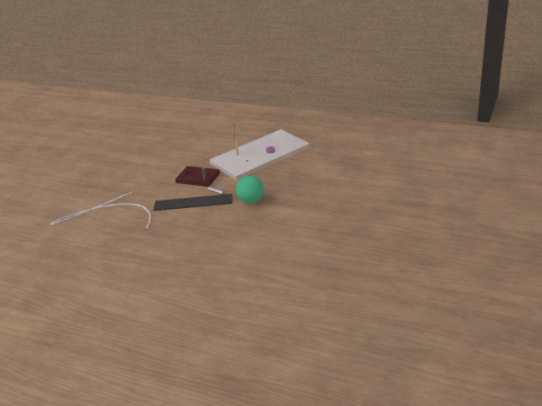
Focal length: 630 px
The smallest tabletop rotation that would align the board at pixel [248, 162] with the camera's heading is 56 deg.
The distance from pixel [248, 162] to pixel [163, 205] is 187mm.
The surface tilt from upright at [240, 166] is 90 deg.
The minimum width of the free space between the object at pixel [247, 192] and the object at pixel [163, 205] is 16mm.
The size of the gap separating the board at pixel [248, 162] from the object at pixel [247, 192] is 58mm.
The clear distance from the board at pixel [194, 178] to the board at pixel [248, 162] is 7mm.
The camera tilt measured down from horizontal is 33 deg.
